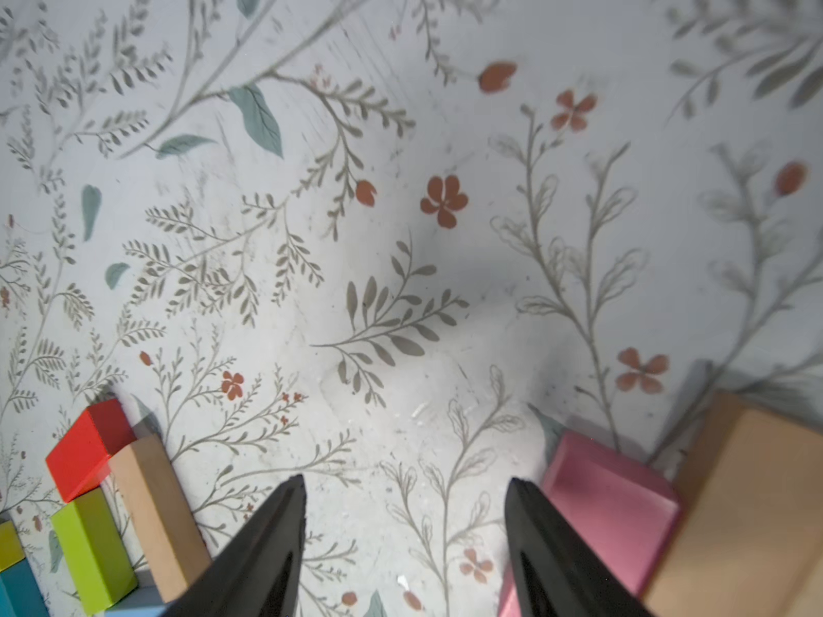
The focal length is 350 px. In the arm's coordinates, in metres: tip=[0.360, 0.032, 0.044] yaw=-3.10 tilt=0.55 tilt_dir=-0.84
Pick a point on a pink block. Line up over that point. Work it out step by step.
Pink block: at (615, 500)
Going straight down, the gripper lands at: (448, 444)
Error right in the image ≈ 0.052 m
Error up in the image ≈ 0.000 m
Image right, in the arm's axes = (cos(yaw), sin(yaw)) = (cos(-3.10), sin(-3.10)) = (-0.999, -0.042)
Image up, in the arm's axes = (-sin(yaw), cos(yaw)) = (0.042, -0.999)
Move = error right · image right + error up · image up = 0.052 · (-0.999, -0.042) + 0.000 · (0.042, -0.999) = (-0.052, -0.002) m
New position = tip + move = (0.360, 0.032) + (-0.052, -0.002) = (0.308, 0.030) m
Length of the move = √((-0.052)² + (-0.002)²) = 0.052 m
Lined up to begin with (within 0.02 m)? 0.052 ≥ 0.02, so no
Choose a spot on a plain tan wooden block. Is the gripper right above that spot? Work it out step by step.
Plain tan wooden block: at (173, 545)
Going straight down, the gripper lands at: (448, 444)
Error right in the image ≈ -0.137 m
Error up in the image ≈ -0.065 m
Image right, in the arm's axes = (cos(yaw), sin(yaw)) = (cos(-3.10), sin(-3.10)) = (-0.999, -0.042)
Image up, in the arm's axes = (-sin(yaw), cos(yaw)) = (0.042, -0.999)
Move = error right · image right + error up · image up = -0.137 · (-0.999, -0.042) + (-0.065) · (0.042, -0.999) = (0.134, 0.071) m
New position = tip + move = (0.360, 0.032) + (0.134, 0.071) = (0.494, 0.103) m
Length of the move = √(0.134² + 0.071²) = 0.152 m
Lined up (within 0.02 m)? 0.152 ≥ 0.02, so no
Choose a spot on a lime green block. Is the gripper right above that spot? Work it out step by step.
Lime green block: at (97, 560)
Going straight down, the gripper lands at: (448, 444)
Error right in the image ≈ -0.203 m
Error up in the image ≈ -0.093 m
Image right, in the arm's axes = (cos(yaw), sin(yaw)) = (cos(-3.10), sin(-3.10)) = (-0.999, -0.042)
Image up, in the arm's axes = (-sin(yaw), cos(yaw)) = (0.042, -0.999)
Move = error right · image right + error up · image up = -0.203 · (-0.999, -0.042) + (-0.093) · (0.042, -0.999) = (0.199, 0.101) m
New position = tip + move = (0.360, 0.032) + (0.199, 0.101) = (0.559, 0.133) m
Length of the move = √(0.199² + 0.101²) = 0.223 m
Lined up (within 0.02 m)? 0.223 ≥ 0.02, so no
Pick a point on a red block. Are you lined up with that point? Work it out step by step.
Red block: at (101, 433)
Going straight down, the gripper lands at: (448, 444)
Error right in the image ≈ -0.189 m
Error up in the image ≈ -0.020 m, after correcting for the viewing angle (in raw pixels, the point is above the landing spot)
Image right, in the arm's axes = (cos(yaw), sin(yaw)) = (cos(-3.10), sin(-3.10)) = (-0.999, -0.042)
Image up, in the arm's axes = (-sin(yaw), cos(yaw)) = (0.042, -0.999)
Move = error right · image right + error up · image up = -0.189 · (-0.999, -0.042) + (-0.020) · (0.042, -0.999) = (0.188, 0.028) m
New position = tip + move = (0.360, 0.032) + (0.188, 0.028) = (0.548, 0.060) m
Length of the move = √(0.188² + 0.028²) = 0.190 m
Lined up (within 0.02 m)? 0.190 ≥ 0.02, so no
